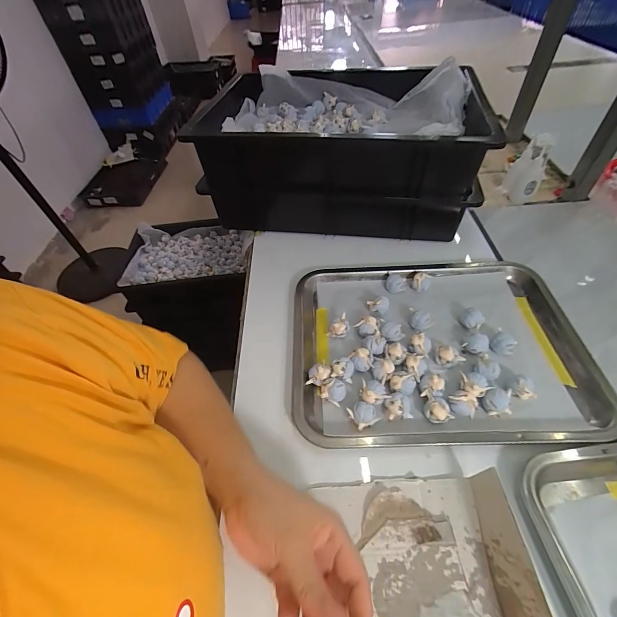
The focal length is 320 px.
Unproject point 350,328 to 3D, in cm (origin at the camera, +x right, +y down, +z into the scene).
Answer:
(5.7, 2.6, 43.3)

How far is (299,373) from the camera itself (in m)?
0.390

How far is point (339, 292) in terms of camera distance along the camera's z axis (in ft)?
1.601

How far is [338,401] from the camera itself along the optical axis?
37.3 centimetres

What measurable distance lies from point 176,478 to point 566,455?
1.178 ft

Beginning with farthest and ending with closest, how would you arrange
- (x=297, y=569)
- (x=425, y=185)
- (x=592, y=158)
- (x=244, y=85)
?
(x=244, y=85)
(x=592, y=158)
(x=425, y=185)
(x=297, y=569)

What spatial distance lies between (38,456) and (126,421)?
0.210ft

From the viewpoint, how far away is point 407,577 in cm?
27.6

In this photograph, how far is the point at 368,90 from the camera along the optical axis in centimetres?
63.7

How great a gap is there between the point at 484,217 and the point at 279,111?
452mm

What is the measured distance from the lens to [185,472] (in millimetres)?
245

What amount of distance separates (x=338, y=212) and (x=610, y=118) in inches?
17.95

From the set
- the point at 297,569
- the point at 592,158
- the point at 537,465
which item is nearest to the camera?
the point at 297,569

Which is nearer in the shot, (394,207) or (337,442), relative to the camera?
(337,442)

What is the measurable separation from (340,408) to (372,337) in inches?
3.80

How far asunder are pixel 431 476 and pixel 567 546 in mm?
116

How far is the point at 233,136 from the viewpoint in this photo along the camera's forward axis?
1.515 ft

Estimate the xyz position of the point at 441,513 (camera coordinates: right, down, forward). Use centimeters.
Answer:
(12.6, 19.4, 30.5)

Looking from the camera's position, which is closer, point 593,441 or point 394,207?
point 593,441

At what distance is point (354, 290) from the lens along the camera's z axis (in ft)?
1.603

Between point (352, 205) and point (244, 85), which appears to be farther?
point (244, 85)

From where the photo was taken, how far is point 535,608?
23.3cm

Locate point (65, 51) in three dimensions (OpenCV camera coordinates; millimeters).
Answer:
(-1510, -1595, 2004)
